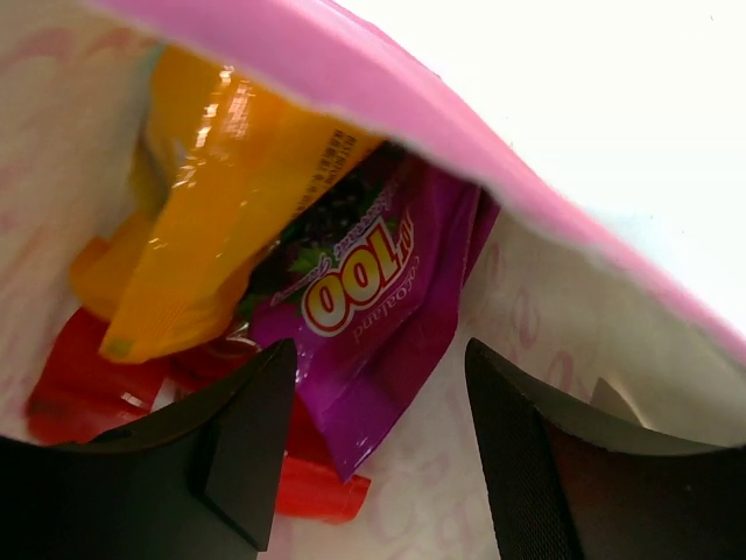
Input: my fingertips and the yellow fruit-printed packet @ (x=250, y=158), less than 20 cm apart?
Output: Yes
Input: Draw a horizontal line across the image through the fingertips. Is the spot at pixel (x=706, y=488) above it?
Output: No
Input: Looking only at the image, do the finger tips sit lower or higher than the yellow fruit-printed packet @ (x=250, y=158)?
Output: Lower
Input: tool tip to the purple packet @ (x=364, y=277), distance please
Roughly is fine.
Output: 0.05 m
